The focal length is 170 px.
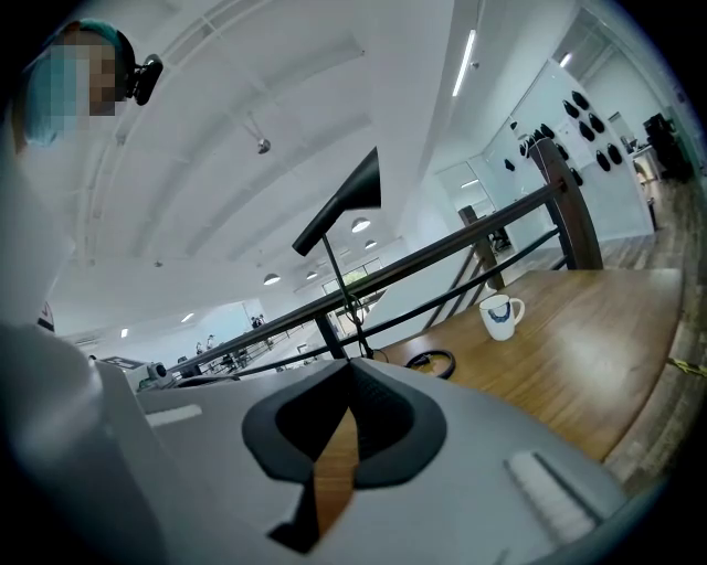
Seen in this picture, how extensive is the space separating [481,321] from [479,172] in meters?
4.51

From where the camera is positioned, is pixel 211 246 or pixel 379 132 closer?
pixel 379 132

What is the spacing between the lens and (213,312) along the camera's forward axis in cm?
595.3

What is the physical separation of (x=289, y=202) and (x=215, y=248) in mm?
2812

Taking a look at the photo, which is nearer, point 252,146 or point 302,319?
point 302,319

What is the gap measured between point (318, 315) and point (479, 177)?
15.350 ft

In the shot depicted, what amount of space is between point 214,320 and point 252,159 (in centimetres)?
661.2

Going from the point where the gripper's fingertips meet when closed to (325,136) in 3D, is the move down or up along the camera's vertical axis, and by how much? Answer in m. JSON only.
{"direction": "up", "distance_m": 2.974}

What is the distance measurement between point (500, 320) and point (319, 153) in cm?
423.5

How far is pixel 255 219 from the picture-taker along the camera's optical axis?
4.28 meters

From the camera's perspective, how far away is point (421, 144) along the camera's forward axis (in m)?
1.90

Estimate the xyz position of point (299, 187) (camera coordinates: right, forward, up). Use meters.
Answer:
(-1.297, 3.999, 2.407)

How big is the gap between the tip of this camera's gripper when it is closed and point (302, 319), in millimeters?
776

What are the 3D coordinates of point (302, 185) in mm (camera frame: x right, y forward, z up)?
(-1240, 4000, 2437)

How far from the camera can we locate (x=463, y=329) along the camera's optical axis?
532mm

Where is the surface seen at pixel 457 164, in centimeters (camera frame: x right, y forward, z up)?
(274.2, 330.4, 286.4)

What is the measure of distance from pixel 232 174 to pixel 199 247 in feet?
9.05

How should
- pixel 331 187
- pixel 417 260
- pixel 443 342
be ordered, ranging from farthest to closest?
1. pixel 331 187
2. pixel 417 260
3. pixel 443 342

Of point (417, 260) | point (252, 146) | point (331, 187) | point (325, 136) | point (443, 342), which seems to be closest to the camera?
point (443, 342)

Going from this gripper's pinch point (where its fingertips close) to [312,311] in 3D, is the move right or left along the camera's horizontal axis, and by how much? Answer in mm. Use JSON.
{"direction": "left", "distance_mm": 178}

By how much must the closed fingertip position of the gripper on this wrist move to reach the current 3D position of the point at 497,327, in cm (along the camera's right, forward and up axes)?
(40.4, 24.5, -7.8)

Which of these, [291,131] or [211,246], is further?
[211,246]

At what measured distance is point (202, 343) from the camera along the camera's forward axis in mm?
5456

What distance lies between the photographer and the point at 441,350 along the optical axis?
47.3 cm

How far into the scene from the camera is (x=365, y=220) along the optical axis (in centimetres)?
439.2

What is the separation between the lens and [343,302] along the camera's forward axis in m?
0.79

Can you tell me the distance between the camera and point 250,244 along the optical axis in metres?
5.32
